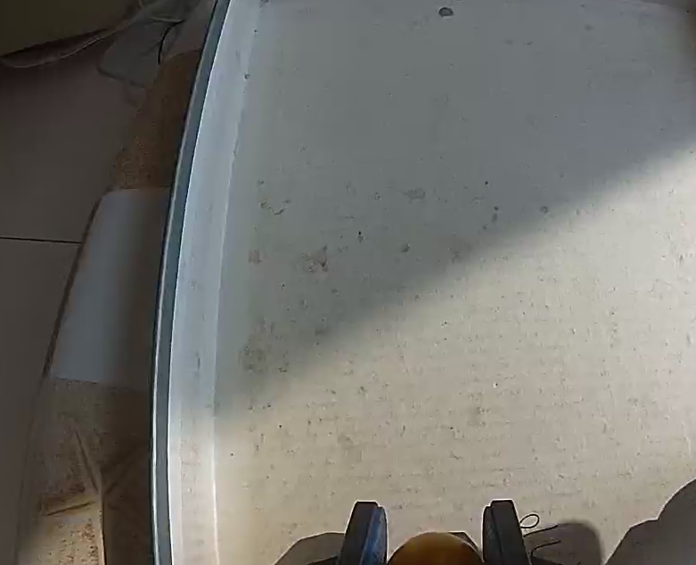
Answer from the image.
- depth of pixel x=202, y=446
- The camera is 5.6 inches from pixel x=202, y=446.
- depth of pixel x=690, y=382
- The camera is 5.2 inches from pixel x=690, y=382.
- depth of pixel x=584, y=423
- The camera is 5.2 inches from pixel x=584, y=423.
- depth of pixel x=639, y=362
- The camera is 5.3 inches from pixel x=639, y=362.
